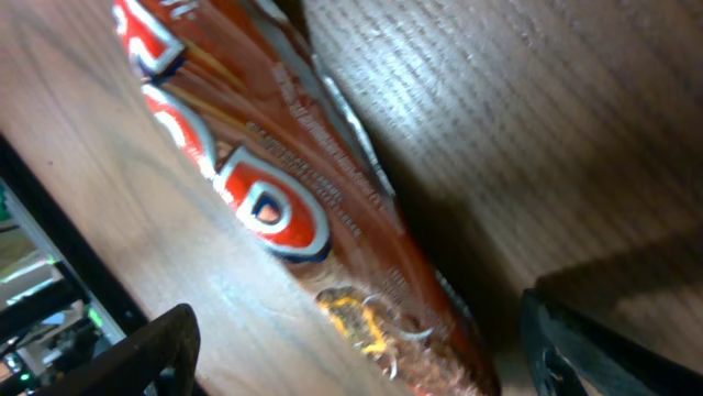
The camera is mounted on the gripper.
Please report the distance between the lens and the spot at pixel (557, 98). Roughly 7.4 centimeters
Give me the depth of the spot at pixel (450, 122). Roughly 8.9 centimeters
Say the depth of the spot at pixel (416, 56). Roughly 8.6 centimeters
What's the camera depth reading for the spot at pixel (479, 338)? Roughly 10.2 centimeters
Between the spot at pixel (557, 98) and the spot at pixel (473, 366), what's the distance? Roughly 7.2 centimeters
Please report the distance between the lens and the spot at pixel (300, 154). Roughly 9.0 centimeters
